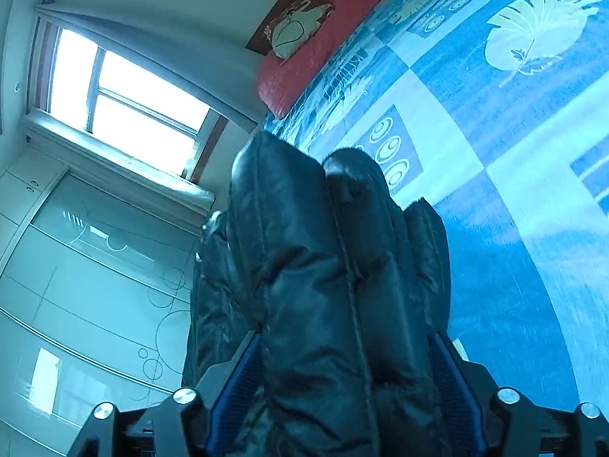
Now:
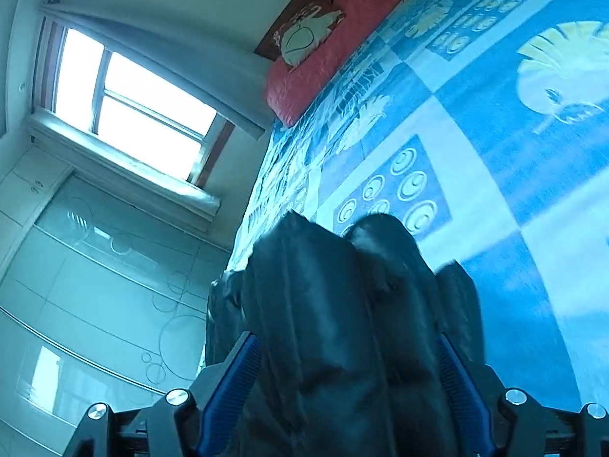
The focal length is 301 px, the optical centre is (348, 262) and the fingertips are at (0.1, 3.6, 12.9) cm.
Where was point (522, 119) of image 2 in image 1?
[488, 77]
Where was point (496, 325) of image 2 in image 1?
[465, 258]
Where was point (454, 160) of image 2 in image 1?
[426, 121]
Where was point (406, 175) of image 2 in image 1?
[383, 141]
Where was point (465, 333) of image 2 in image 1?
[428, 256]
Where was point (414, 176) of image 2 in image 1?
[390, 141]
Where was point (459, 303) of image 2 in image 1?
[423, 231]
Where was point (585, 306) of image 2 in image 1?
[552, 226]
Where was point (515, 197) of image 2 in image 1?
[480, 143]
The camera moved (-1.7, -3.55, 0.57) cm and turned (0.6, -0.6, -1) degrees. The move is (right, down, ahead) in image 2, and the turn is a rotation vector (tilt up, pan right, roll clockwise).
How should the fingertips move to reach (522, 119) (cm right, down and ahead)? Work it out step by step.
In image 1: (488, 77)
Lens distortion: too large to triangulate
Depth by eye ≈ 18.6 cm
Right of the camera ≈ 13.6 cm
Down from the camera ≈ -11.2 cm
From the fingertips = (right, down, depth) - fingertips = (13.6, -11.2, 18.6) - (0.1, 3.6, 12.9) = (13.5, -14.8, 5.7) cm
Between the fingers? no
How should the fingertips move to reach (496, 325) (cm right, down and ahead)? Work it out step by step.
In image 1: (465, 258)
Lens distortion: too large to triangulate
Depth by eye ≈ 15.6 cm
Right of the camera ≈ 8.5 cm
Down from the camera ≈ 3.6 cm
From the fingertips = (right, down, depth) - fingertips = (8.5, 3.6, 15.6) - (0.1, 3.6, 12.9) = (8.4, 0.0, 2.7) cm
Between the fingers? no
